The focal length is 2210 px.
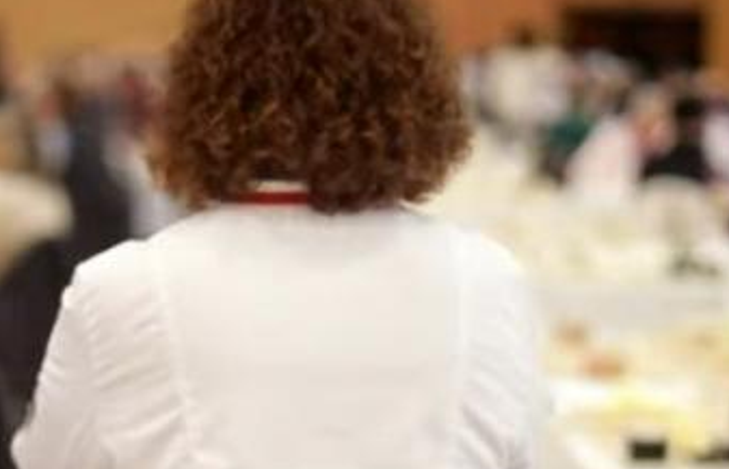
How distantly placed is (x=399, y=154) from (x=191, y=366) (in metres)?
0.29

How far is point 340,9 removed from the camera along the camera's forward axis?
2102 millimetres

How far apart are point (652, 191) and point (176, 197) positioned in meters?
7.39

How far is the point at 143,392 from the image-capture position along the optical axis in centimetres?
206

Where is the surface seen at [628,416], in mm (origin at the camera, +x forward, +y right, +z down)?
(4396, 525, 362)

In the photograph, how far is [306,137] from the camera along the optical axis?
2102 millimetres

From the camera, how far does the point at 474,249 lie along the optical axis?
2.15 meters

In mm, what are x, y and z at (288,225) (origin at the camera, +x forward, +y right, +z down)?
(2109, -72, -8)

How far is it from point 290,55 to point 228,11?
8cm

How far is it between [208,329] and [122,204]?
6337mm

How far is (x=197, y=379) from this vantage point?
6.74ft

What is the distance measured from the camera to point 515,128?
1684 cm

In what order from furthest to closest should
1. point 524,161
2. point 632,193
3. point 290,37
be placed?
point 524,161 > point 632,193 > point 290,37

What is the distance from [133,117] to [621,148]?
441 centimetres

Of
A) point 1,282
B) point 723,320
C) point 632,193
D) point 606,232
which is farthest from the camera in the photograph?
point 632,193

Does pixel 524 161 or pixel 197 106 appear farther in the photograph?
pixel 524 161

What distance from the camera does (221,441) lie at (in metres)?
2.05

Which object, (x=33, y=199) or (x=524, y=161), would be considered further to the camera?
(x=524, y=161)

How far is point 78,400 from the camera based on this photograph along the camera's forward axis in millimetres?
2105

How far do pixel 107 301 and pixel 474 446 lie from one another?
38 cm

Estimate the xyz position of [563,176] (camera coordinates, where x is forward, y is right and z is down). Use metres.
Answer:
(13.27, 1.19, -0.35)

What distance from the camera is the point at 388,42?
6.95ft

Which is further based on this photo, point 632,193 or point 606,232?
point 632,193
